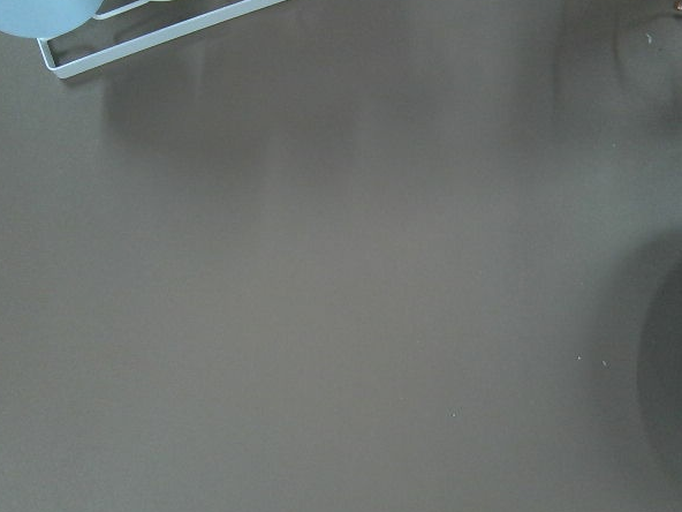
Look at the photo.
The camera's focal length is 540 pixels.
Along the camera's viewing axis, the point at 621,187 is 15 inches out.
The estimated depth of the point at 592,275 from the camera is 15 inches.
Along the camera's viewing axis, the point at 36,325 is 14 inches out.
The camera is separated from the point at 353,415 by 14 inches.
